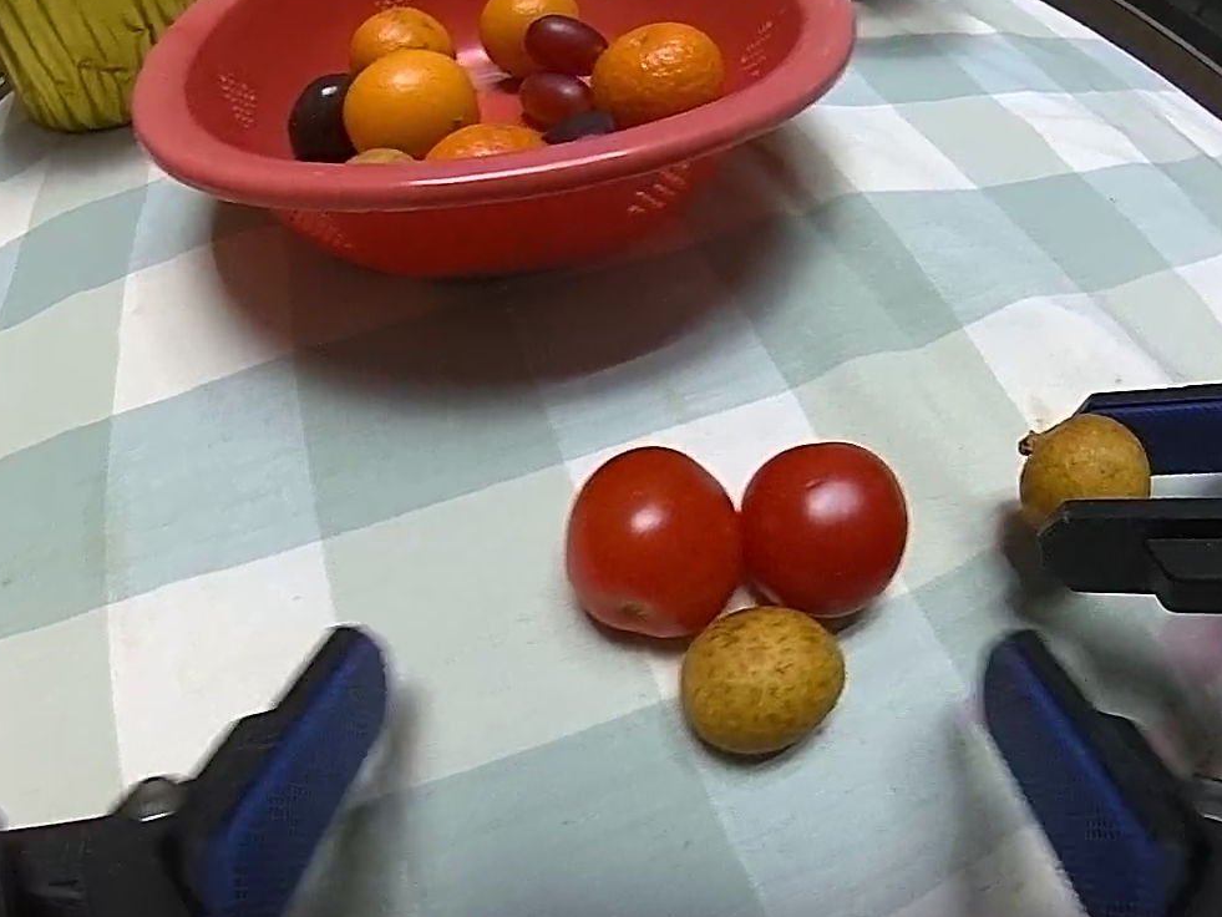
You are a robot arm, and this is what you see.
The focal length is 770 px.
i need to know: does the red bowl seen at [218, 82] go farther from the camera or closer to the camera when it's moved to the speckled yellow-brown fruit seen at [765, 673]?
Closer.

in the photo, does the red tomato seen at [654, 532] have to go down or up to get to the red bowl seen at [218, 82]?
Up.

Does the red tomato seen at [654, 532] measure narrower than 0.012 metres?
Nope.

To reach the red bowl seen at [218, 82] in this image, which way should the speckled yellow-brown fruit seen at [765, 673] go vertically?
Up.

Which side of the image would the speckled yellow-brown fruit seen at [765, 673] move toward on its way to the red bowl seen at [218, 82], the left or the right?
Left.

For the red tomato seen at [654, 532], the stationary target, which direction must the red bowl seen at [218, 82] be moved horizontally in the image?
Right.

